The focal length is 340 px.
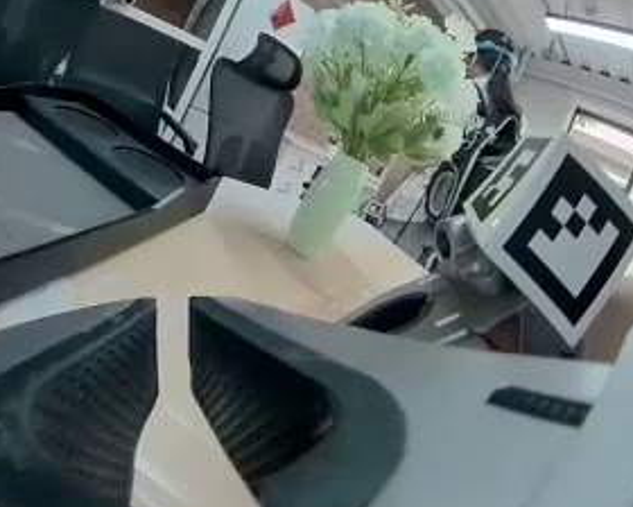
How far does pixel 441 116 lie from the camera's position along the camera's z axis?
1.263ft

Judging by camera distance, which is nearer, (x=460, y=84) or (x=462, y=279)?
(x=462, y=279)

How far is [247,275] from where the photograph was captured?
0.31 meters

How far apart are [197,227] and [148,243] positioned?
79 mm

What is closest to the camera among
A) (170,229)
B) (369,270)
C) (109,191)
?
(109,191)

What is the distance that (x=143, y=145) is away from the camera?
0.34 m

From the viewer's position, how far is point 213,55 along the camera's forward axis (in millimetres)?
1535

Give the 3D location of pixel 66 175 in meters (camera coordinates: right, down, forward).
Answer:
(-0.205, -0.055, 0.230)

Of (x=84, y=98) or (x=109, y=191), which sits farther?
(x=84, y=98)

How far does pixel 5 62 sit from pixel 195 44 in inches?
38.60

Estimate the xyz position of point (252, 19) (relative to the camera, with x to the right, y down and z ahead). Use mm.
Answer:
(-259, -1224, 1530)

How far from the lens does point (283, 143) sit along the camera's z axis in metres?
2.27

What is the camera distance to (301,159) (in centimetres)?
241.5

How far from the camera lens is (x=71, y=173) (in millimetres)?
235

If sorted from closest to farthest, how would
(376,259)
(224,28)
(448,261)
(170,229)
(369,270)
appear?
(448,261) → (170,229) → (369,270) → (376,259) → (224,28)

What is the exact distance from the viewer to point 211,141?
1.16 metres

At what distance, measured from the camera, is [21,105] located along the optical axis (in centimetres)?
23.5

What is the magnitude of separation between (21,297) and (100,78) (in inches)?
51.22

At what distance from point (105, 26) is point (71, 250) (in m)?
1.38

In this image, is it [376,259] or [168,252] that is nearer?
[168,252]

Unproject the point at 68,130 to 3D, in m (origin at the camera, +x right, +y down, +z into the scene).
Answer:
(-0.228, -0.107, 0.248)

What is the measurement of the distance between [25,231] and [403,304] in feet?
0.78

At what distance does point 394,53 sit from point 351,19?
2.15 inches
